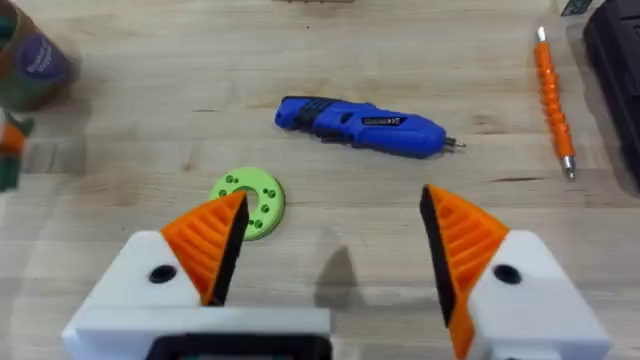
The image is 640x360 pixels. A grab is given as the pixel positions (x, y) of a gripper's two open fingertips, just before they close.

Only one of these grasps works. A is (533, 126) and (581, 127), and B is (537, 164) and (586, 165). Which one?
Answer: A

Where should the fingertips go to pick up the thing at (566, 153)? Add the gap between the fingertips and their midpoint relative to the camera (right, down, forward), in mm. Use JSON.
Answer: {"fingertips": [[535, 104], [565, 102]], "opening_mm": 34, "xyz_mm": [274, -86, 443]}

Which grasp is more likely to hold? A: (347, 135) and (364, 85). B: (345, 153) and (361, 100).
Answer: B

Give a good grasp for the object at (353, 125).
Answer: [[346, 155], [374, 100]]

